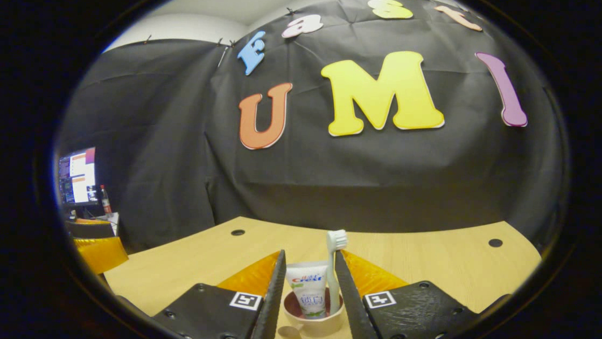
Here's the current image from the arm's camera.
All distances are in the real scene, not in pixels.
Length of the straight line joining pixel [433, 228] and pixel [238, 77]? 1248 millimetres.
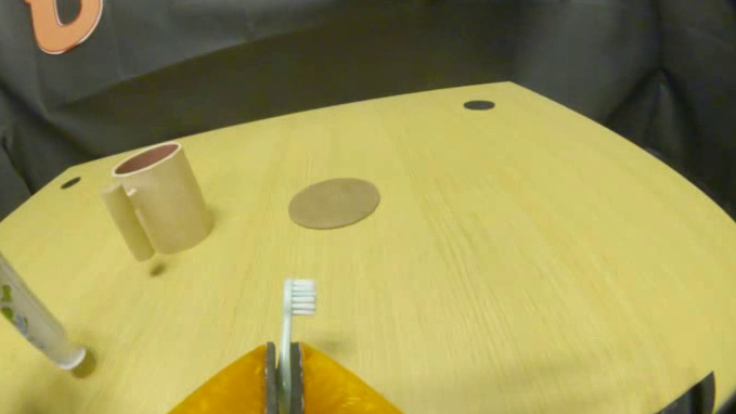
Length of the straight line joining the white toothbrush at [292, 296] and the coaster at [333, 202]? 203 millimetres.
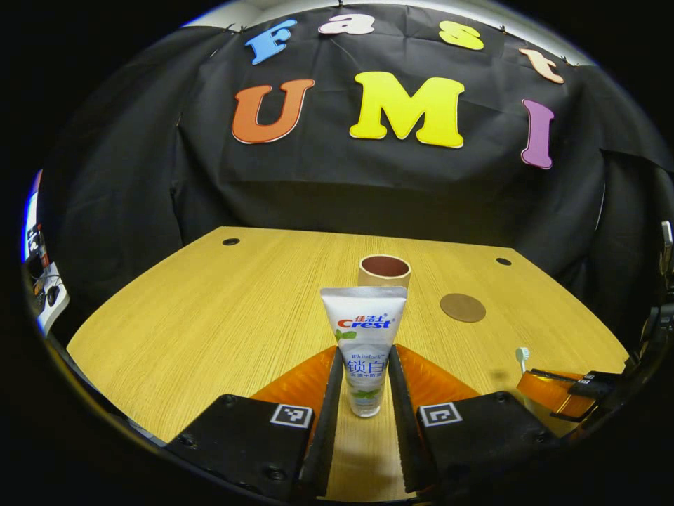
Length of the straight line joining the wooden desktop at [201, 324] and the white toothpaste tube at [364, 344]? 300 millimetres.
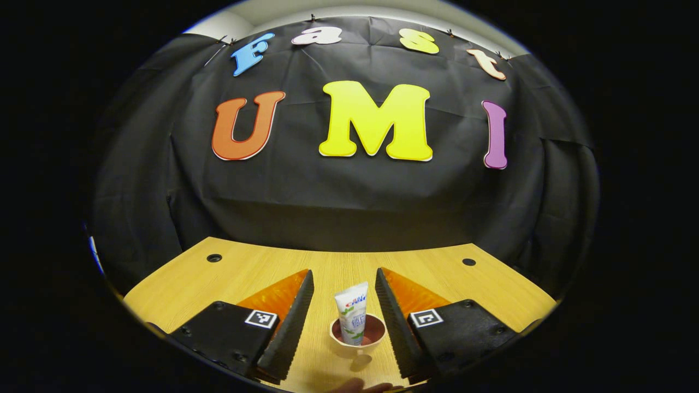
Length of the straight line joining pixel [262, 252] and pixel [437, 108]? 782 millimetres.
